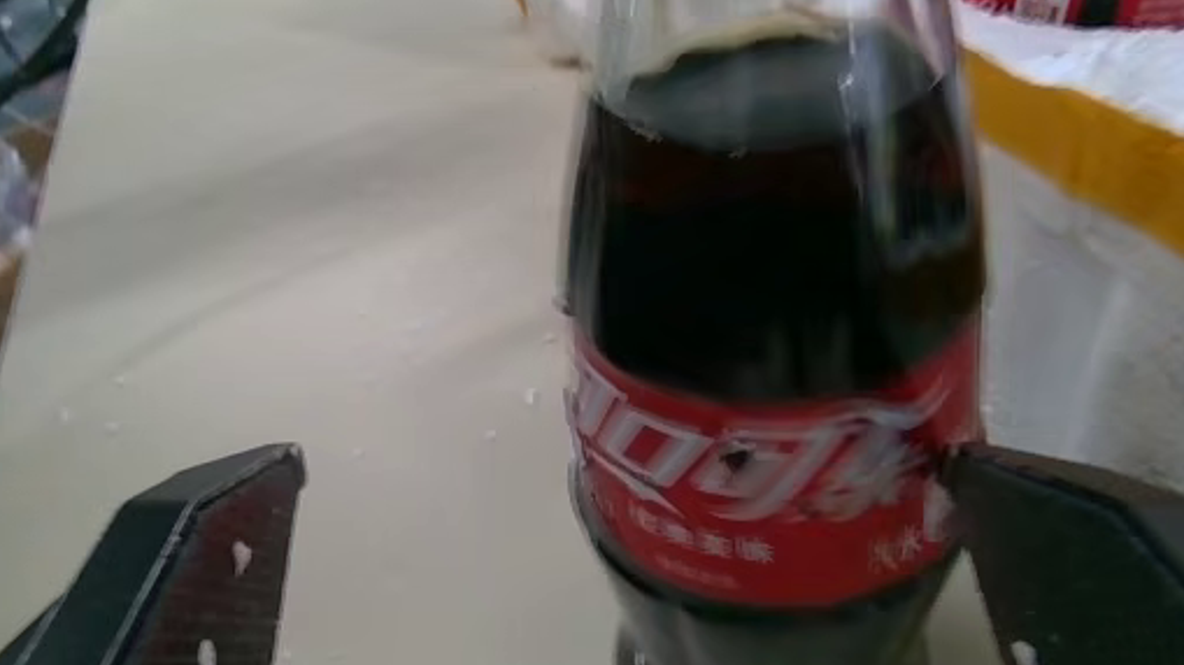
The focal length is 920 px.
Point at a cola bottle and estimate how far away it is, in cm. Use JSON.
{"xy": [771, 291], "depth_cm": 9.6}
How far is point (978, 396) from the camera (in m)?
0.113
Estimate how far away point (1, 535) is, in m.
0.269
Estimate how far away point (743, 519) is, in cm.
10.9
